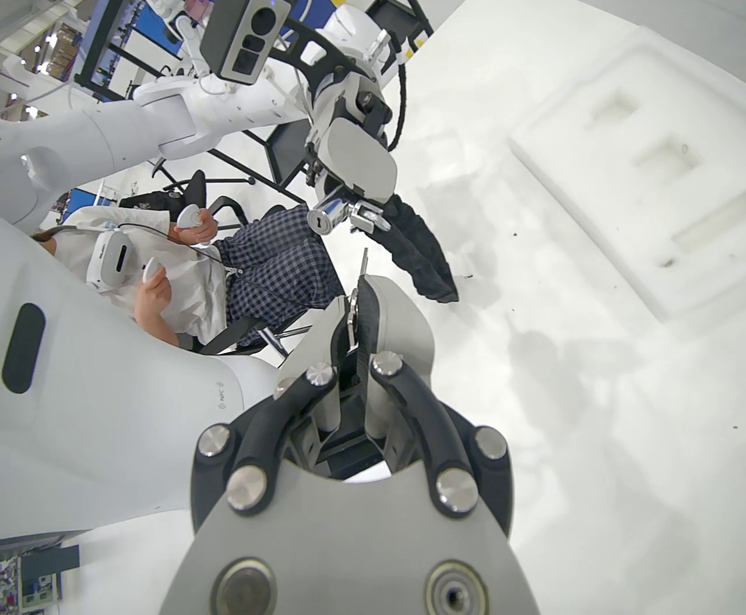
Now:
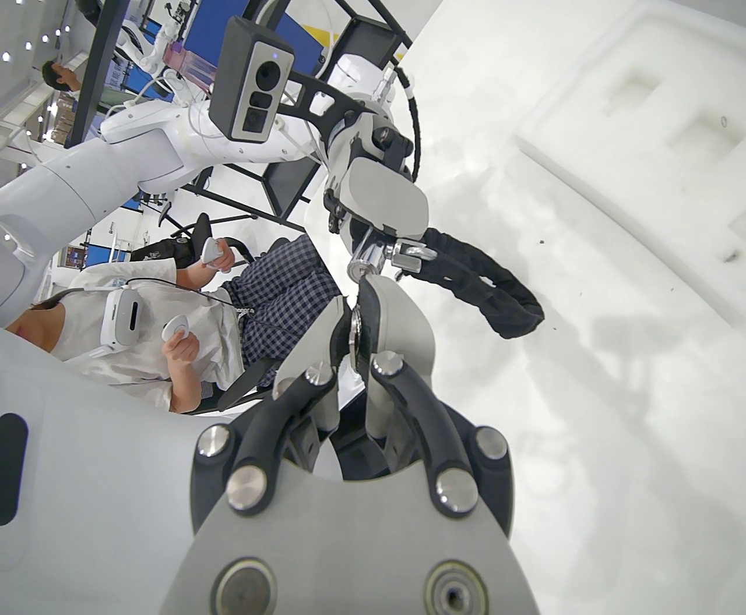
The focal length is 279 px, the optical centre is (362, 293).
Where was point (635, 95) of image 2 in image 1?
[616, 116]
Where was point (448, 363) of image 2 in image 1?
hidden
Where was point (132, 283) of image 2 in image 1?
[124, 227]
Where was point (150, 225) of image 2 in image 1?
[141, 176]
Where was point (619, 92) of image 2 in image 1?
[603, 111]
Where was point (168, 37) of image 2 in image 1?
out of view
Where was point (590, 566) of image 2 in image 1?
[514, 520]
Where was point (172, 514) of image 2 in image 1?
[154, 425]
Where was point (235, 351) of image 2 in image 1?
[220, 307]
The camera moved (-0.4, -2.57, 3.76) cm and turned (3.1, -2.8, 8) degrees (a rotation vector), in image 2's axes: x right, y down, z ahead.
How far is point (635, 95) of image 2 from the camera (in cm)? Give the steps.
Same point in image 1: (616, 116)
Lens distortion: too large to triangulate
Estimated depth ≈ 25.9 cm
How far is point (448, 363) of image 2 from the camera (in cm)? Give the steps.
Same point in image 1: hidden, so can't triangulate
Estimated depth ≈ 39.9 cm
